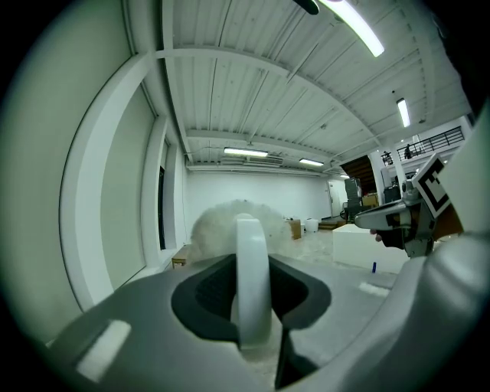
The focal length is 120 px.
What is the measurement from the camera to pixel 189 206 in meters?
3.17

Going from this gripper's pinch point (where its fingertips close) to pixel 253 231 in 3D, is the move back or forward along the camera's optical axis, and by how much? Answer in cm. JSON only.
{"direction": "back", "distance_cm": 1.9}

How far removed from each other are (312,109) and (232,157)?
2.43m

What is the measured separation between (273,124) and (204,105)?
4.591 feet

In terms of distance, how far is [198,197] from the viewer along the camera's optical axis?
3.30 meters

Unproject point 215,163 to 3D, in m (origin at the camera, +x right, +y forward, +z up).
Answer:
(-0.948, 3.476, 1.116)

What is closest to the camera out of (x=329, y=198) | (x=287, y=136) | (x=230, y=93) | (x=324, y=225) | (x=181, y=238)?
(x=230, y=93)

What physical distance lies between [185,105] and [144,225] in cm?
192.7

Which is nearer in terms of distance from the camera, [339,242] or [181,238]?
[339,242]

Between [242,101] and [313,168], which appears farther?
[313,168]

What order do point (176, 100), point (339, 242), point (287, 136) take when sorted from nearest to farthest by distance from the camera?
point (176, 100) → point (339, 242) → point (287, 136)

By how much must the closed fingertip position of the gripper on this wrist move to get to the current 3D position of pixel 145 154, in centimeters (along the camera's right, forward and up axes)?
(-129.4, 104.6, 62.8)

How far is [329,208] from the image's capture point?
5123 millimetres

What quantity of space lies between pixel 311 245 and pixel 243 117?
131.20 inches

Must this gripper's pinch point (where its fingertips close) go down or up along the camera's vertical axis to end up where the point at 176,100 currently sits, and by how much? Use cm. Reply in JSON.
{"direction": "up", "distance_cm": 146.5}

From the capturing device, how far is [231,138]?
91.60 inches

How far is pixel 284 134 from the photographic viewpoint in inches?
100.00

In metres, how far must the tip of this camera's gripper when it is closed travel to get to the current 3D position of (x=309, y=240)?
3.79

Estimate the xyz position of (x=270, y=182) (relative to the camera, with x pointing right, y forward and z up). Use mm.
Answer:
(875, 4180, 608)

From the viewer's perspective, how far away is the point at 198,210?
127.68 inches

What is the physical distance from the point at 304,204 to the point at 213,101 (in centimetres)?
463.0

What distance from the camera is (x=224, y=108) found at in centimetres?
174.1

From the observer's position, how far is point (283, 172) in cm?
418.9

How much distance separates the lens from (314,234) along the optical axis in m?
3.63

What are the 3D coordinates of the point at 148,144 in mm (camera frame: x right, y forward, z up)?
(-1286, 1194, 730)

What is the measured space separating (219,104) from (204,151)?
61.20 inches

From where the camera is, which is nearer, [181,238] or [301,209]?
[181,238]
